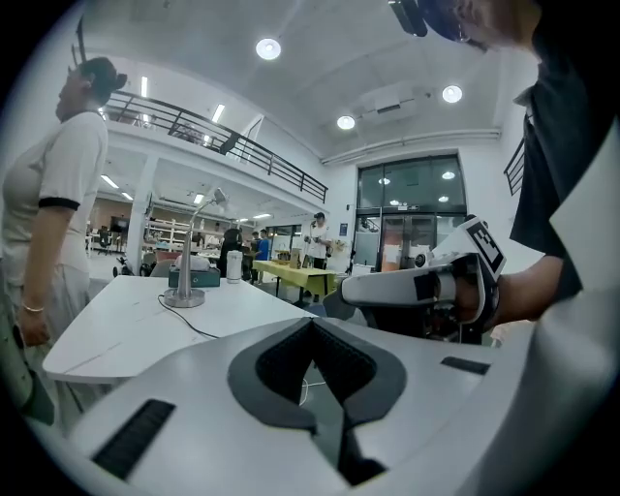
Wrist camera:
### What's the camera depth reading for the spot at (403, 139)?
334 cm from the camera.

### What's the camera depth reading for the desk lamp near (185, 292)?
39 cm from the camera.

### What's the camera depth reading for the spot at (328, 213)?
538 cm from the camera.

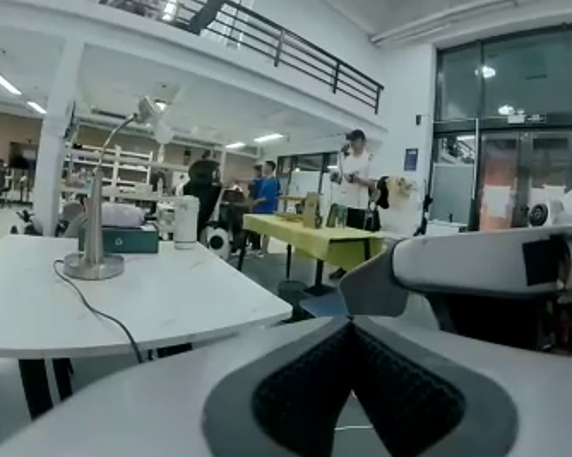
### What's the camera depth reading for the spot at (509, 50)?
277 cm from the camera.

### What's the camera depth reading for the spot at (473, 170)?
358 cm from the camera.

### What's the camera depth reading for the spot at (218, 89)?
343 cm from the camera.

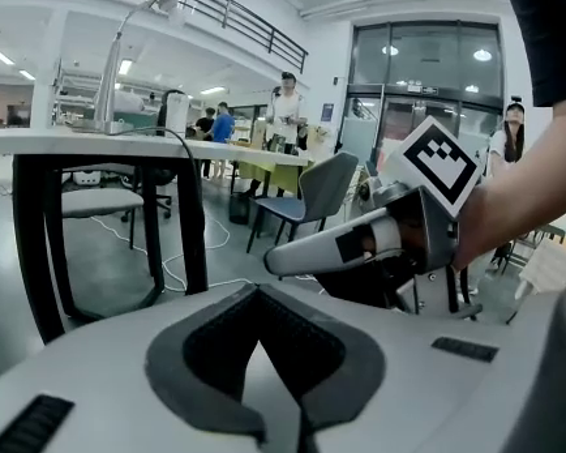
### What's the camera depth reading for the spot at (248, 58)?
283 cm from the camera.

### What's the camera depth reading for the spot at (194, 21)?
179 cm from the camera.

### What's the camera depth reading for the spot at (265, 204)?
118 cm from the camera.

